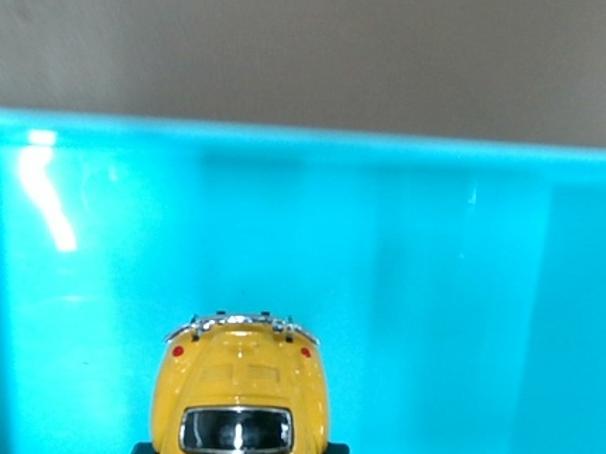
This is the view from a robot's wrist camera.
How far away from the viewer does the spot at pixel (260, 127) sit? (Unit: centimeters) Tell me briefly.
26.9 cm or so.
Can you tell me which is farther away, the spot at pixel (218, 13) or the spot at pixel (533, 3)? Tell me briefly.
My answer is the spot at pixel (533, 3).
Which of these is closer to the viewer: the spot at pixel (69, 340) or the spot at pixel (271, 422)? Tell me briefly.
the spot at pixel (271, 422)
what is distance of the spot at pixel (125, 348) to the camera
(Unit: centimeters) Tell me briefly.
Estimated at 26.7 cm.
